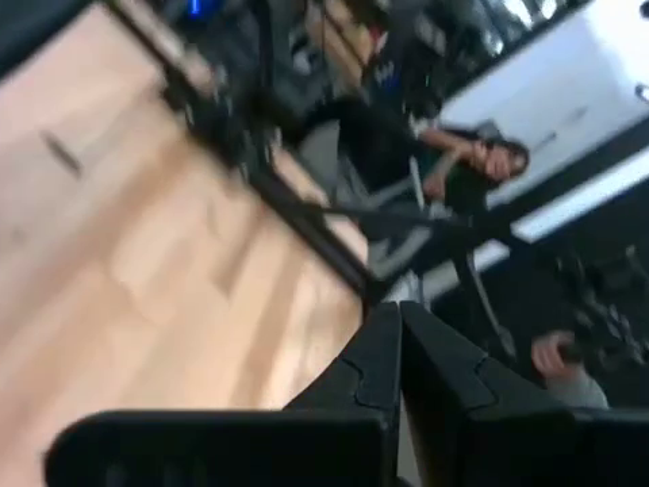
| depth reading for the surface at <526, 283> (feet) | 8.9 |
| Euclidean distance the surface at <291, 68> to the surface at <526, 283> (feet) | 8.3 |
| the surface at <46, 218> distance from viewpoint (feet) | 1.3 |
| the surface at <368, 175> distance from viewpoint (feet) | 7.9 |
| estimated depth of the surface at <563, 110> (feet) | 12.9 |
